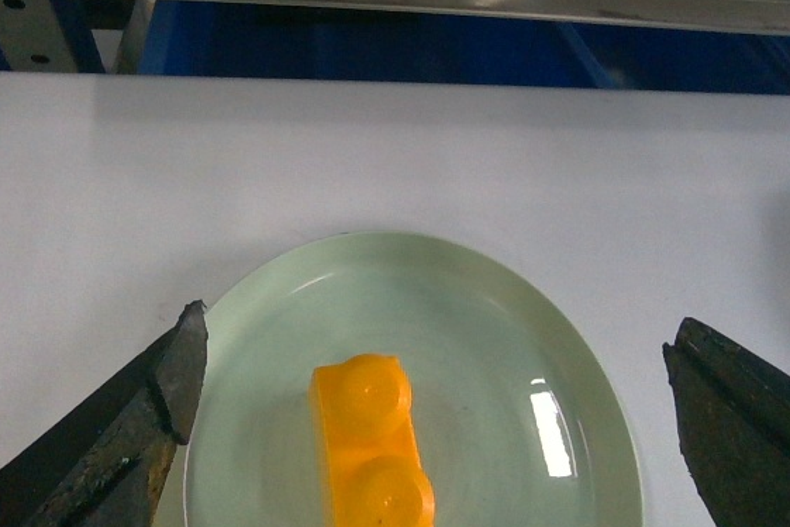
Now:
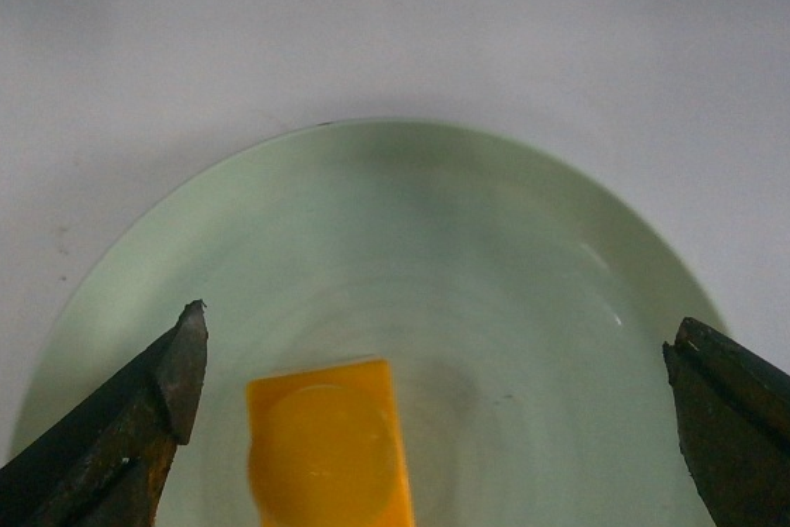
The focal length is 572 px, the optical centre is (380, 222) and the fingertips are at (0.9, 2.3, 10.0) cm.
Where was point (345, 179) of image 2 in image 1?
[356, 271]
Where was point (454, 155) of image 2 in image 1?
[427, 257]
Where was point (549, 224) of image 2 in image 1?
[490, 302]
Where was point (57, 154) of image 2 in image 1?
[158, 255]
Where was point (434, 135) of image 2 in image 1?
[414, 243]
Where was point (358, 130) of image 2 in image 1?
[365, 238]
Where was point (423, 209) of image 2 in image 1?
[407, 290]
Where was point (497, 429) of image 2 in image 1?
[460, 429]
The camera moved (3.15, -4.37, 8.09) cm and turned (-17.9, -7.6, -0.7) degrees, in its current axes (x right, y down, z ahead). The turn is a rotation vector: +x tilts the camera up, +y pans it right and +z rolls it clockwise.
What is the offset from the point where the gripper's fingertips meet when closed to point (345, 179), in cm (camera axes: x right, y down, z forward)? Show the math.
Same point in image 1: (356, 271)
Lens distortion: small
Corrected for the turn = (356, 271) rotated by (17.9, 7.6, 0.7) degrees = (433, 90)
Parallax in y = 90 - 179 = -89 px
Pixels from centre = 90 - 222 = -132 px
Depth = (focal length * move down - pixels from centre * move ahead) / parallax = (572 * (-4.37) - (-132) * 8.09) / (-89) = (-2499.64 - (-1067.88)) / (-89) = -1431.76 / (-89) = 16.1 cm
Right of the camera = (x - centre x) * depth / focal length = (345 - 380) * 16.1 / 572 = -1.0 cm
Down from the camera = (y - centre y) * depth / focal length = (179 - 222) * 16.1 / 572 = -1.2 cm
Offset = (right, down, depth) - fingertips = (-1.0, -1.2, 16.1) - (0.9, 2.3, 10.0) = (-1.9, -3.5, 6.1) cm
Between the fingers? no
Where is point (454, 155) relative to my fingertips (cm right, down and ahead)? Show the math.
Same point in image 1: (427, 257)
Lens distortion: small
Corrected for the turn = (427, 257) rotated by (17.9, 7.6, 0.7) degrees = (509, 75)
Parallax in y = 75 - 155 = -80 px
Pixels from centre = 75 - 222 = -147 px
Depth = (focal length * move down - pixels from centre * move ahead) / parallax = (572 * (-4.37) - (-147) * 8.09) / (-80) = (-2499.64 - (-1189.23)) / (-80) = -1310.41 / (-80) = 16.4 cm
Right of the camera = (x - centre x) * depth / focal length = (454 - 380) * 16.4 / 572 = 2.1 cm
Down from the camera = (y - centre y) * depth / focal length = (155 - 222) * 16.4 / 572 = -1.9 cm
Offset = (right, down, depth) - fingertips = (2.1, -1.9, 16.4) - (0.9, 2.3, 10.0) = (1.2, -4.2, 6.4) cm
Between the fingers? no
